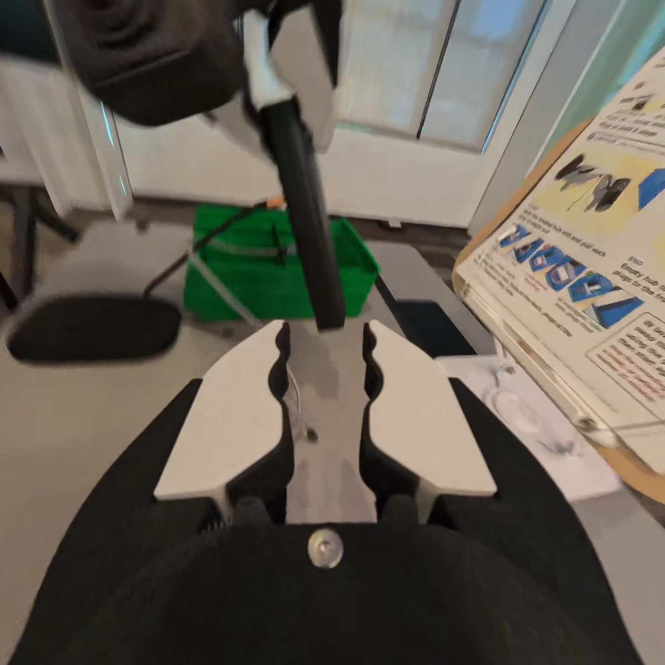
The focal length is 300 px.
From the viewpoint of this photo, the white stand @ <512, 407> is 16.5 inches away.
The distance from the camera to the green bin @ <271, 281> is 17.1 inches.
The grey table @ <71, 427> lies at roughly 12.1 inches from the camera.
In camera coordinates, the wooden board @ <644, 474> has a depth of 8.7 inches.
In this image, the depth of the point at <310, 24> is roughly 5.6 inches.
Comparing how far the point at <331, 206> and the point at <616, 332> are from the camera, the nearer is the point at <616, 332>.
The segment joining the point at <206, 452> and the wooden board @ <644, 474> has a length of 12.3 inches.
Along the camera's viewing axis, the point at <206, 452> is 2.7 inches out.
